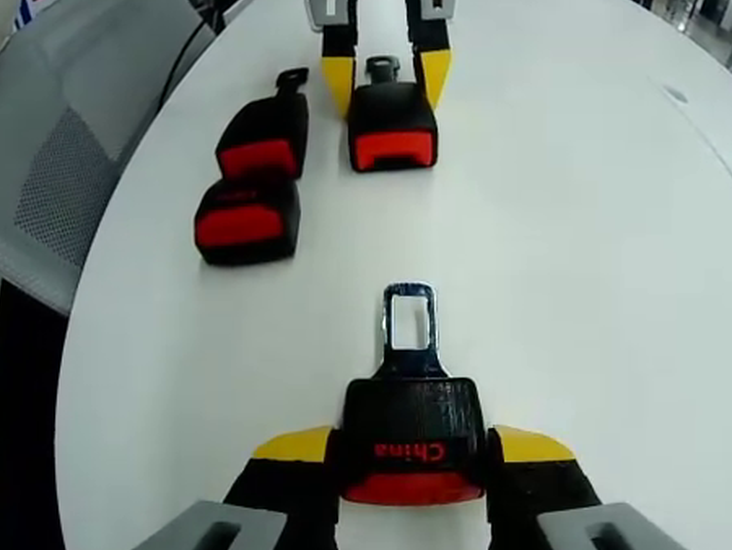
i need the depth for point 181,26 33.6 cm
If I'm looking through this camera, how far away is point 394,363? 13.3 cm
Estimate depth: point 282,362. 14.4 cm
